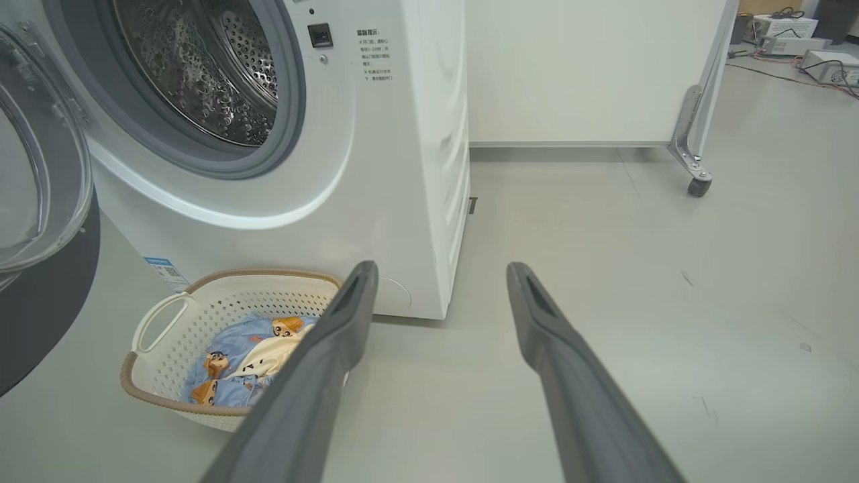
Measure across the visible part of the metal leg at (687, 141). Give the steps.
Physical span ≈ 24.0 cm
Endpoints: (684, 100), (693, 195)
Apparent span = √((693 − 684)² + (195 − 100)²) = 95 px
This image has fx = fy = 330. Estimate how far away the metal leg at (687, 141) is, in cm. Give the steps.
Depth = focal length × physical span / apparent span = 330 × 24.0 / 95 = 83.4 cm
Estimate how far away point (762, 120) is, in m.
1.059
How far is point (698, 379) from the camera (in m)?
0.443
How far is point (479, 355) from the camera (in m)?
0.509
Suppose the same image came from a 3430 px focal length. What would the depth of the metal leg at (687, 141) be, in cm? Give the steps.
Depth = focal length × physical span / apparent span = 3430 × 24.0 / 95 = 866.5 cm
